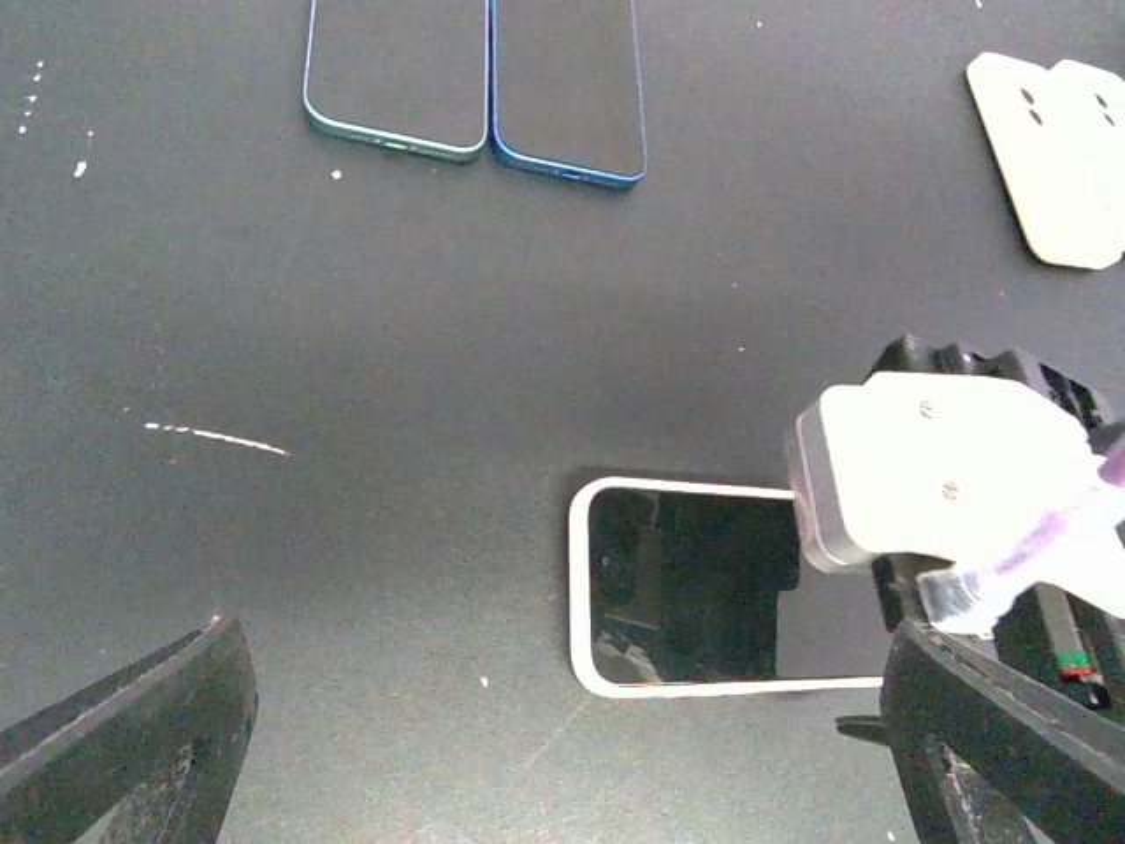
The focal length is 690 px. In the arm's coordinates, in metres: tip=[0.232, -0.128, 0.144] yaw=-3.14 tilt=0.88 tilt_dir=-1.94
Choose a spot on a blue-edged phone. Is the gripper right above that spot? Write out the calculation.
Blue-edged phone: pixel (568, 115)
Where the gripper would land: (395, 672)
Error right in the image ≈ 0.051 m
Error up in the image ≈ 0.230 m
Image right, in the arm's axes = (cos(yaw), sin(yaw)) = (cos(-3.14), sin(-3.14)) = (-1.000, -0.002)
Image up, in the arm's axes = (-sin(yaw), cos(yaw)) = (0.002, -1.000)
Move = error right · image right + error up · image up = 0.051 · (-1.000, -0.002) + 0.230 · (0.002, -1.000) = (-0.051, -0.230) m
Target = tip + move = (0.232, -0.128) + (-0.051, -0.230) = (0.181, -0.358) m
Distance to move = √((-0.051)² + (-0.230)²) = 0.236 m
Lined up (within 0.02 m)? 0.236 ≥ 0.02, so no
